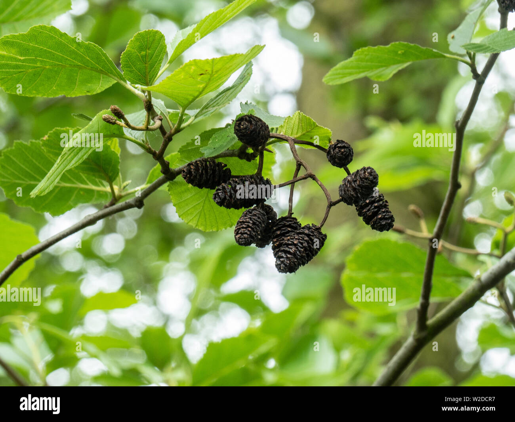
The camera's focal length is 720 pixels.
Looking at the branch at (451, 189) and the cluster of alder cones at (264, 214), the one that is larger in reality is the branch.
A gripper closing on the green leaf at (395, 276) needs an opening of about 3.0 cm.
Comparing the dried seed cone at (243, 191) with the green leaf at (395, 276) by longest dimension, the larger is the green leaf.
